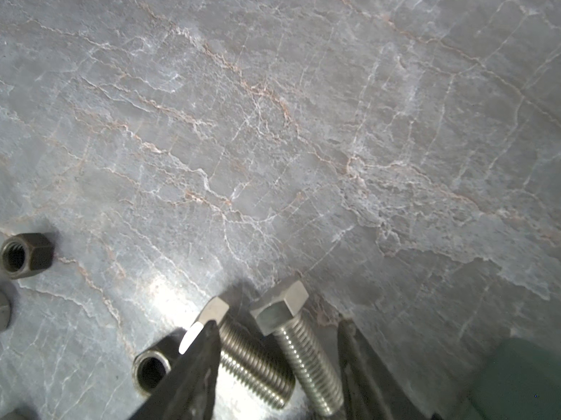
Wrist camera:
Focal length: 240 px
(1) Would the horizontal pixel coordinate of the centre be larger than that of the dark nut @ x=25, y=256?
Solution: Yes
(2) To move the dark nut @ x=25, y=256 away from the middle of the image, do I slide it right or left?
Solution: Left
